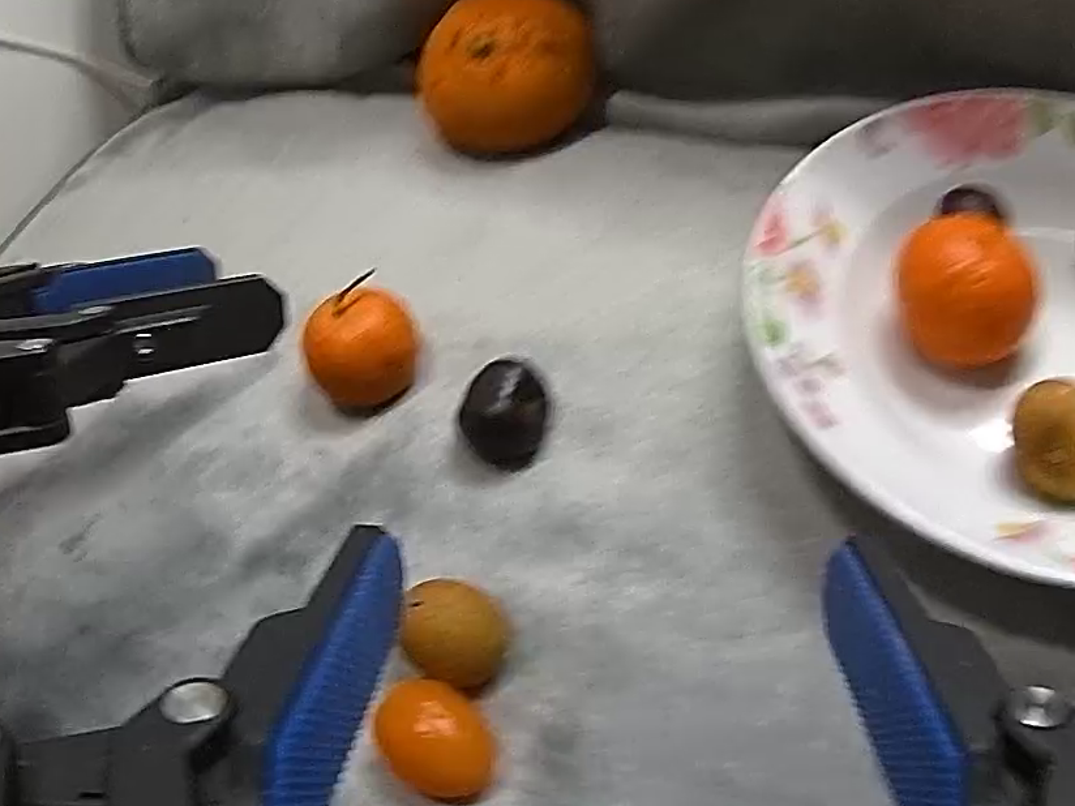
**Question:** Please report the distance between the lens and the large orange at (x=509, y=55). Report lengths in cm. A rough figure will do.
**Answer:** 29 centimetres

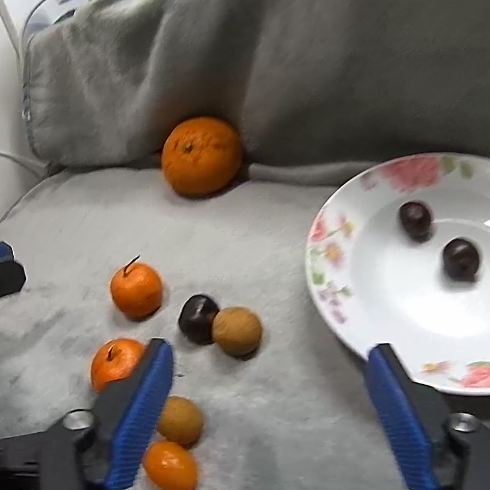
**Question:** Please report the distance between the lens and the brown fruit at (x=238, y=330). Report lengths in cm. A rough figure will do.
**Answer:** 19 centimetres

